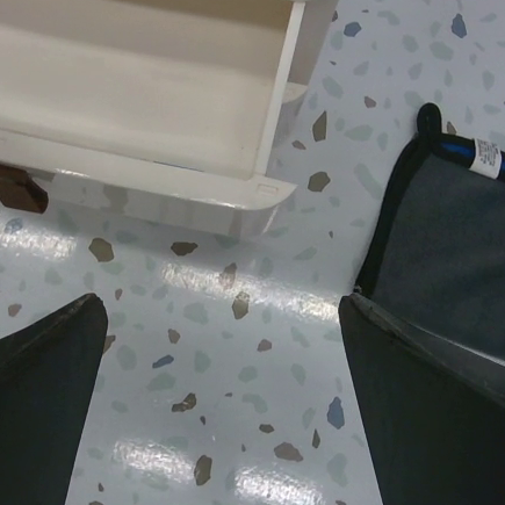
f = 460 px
Is the drawer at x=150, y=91 to the gripper's left or to its right?
Answer: Easy: left.
What's the remaining forward stroke to the drawer? Use cm.
Answer: About 16.6 cm, forward only.
